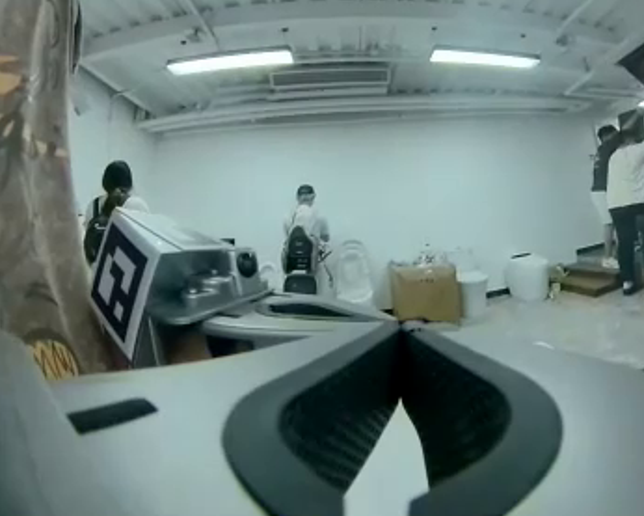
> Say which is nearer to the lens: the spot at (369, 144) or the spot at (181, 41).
spot at (181, 41)
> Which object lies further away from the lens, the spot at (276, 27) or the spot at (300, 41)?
spot at (300, 41)
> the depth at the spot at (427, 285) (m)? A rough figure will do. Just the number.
2.5
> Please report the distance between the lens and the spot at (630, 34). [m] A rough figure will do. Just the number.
1.1
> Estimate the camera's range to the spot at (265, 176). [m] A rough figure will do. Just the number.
3.5
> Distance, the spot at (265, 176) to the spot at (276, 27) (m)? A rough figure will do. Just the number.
1.9
